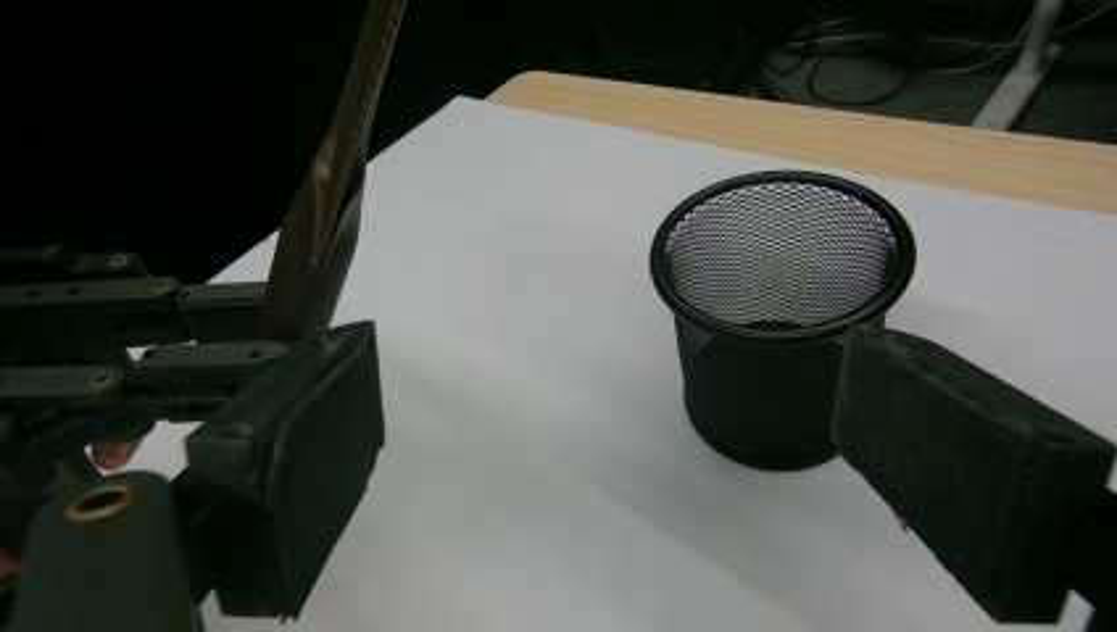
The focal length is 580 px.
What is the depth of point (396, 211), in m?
0.473
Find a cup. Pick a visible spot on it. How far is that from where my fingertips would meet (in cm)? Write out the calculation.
Where the fingertips would meet: pixel (602, 348), depth ≈ 11.2 cm
Cup: pixel (786, 246), depth ≈ 24.7 cm
Ahead = object depth - fingertip depth = 24.7 - 11.2 = 13.5 cm
Right of the fingertips ≈ 9.0 cm
Down from the fingertips ≈ -3.6 cm
Straight-line distance = √(ahead² + right² + down²) = √(13.5² + 9.0² + (-3.6)²) = 16.6 cm
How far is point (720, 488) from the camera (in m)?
0.254
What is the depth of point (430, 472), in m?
0.299
